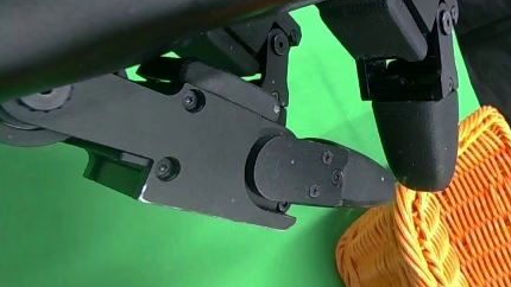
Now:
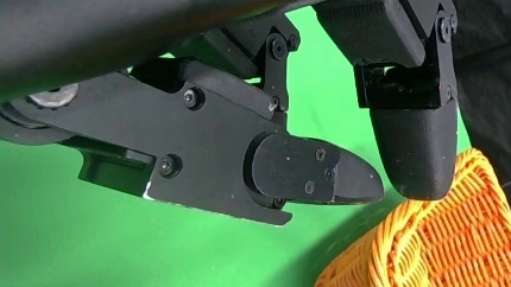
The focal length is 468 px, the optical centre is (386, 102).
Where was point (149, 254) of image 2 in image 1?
[169, 213]
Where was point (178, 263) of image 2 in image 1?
[199, 223]
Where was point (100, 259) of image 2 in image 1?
[120, 216]
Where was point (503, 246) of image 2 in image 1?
out of view
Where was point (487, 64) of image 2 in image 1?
[493, 37]
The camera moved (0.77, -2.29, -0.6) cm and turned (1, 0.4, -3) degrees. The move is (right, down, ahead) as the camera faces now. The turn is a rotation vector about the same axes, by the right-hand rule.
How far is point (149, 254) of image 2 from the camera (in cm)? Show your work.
In image 1: (169, 213)
Lens distortion: small
With the camera's turn undone = (169, 213) rotated by (-1, -0.4, 3) degrees = (158, 210)
Shift in y = 210 − 254 = -44 px
Pixels from centre = 210 − 102 = 108 px
Depth = (focal length × move down − pixels from centre × move ahead) ÷ shift = (468 × (-2.29) − 108 × (-0.6)) ÷ (-44) = (-1071.72 − (-64.8)) ÷ (-44) = -1006.92 ÷ (-44) = 22.9 cm
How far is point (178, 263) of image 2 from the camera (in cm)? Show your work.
In image 1: (199, 223)
Lens distortion: small
With the camera's turn undone = (199, 223) rotated by (-1, -0.4, 3) degrees = (188, 222)
Shift in y = 222 − 263 = -41 px
Pixels from centre = 222 − 102 = 120 px
Depth = (focal length × move down − pixels from centre × move ahead) ÷ shift = (468 × (-2.29) − 120 × (-0.6)) ÷ (-41) = (-1071.72 − (-72)) ÷ (-41) = -999.72 ÷ (-41) = 24.4 cm
